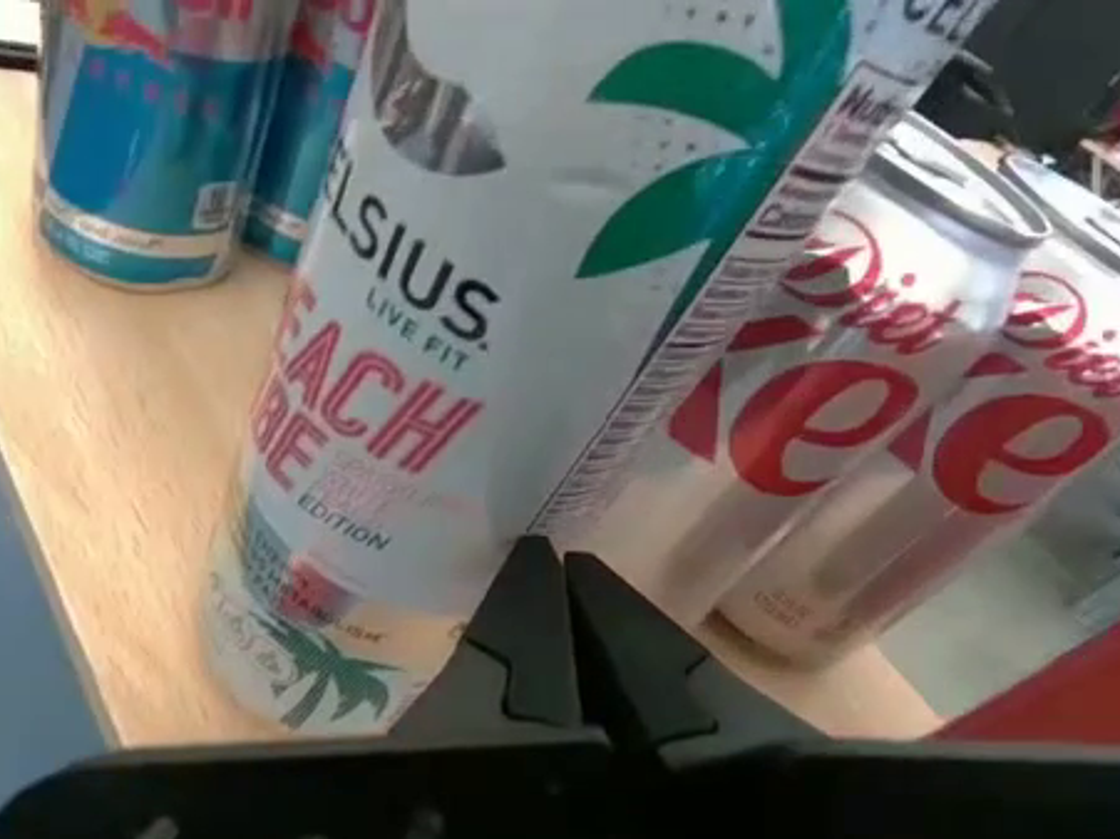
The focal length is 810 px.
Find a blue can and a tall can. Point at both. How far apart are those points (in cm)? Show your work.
Blue can: at (306, 65), depth ≈ 20.0 cm
Tall can: at (157, 65), depth ≈ 17.4 cm
Offset in the image plane ≈ 2.9 cm
Depth offset = 20.0 - 17.4 = 2.6 cm
Total distance = √(offset in the image plane² + depth offset²) = √(2.9² + 2.6²) = 3.9 cm
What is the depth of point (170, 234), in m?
0.202
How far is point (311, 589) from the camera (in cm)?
11.5
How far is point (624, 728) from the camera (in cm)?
7.5
